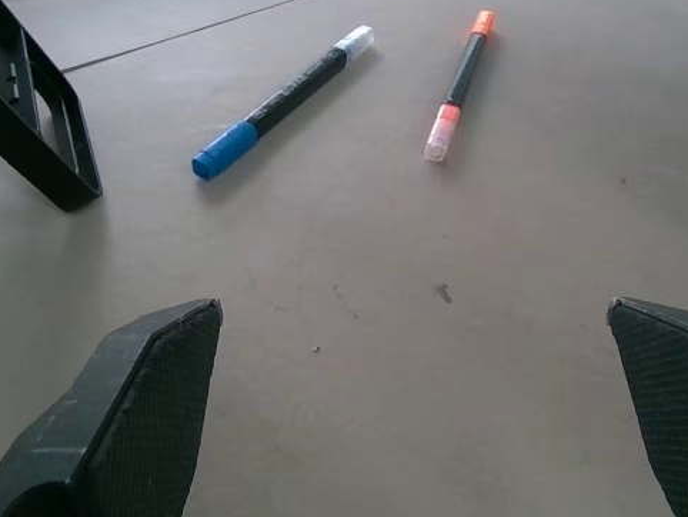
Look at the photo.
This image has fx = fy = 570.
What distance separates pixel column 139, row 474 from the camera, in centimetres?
About 6.6 centimetres
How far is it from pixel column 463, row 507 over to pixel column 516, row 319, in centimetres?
About 6.9 centimetres
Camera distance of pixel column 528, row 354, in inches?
About 6.9 inches
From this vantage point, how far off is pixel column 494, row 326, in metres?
About 0.184 metres
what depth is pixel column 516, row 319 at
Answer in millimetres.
About 187 millimetres
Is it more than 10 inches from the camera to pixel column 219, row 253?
No
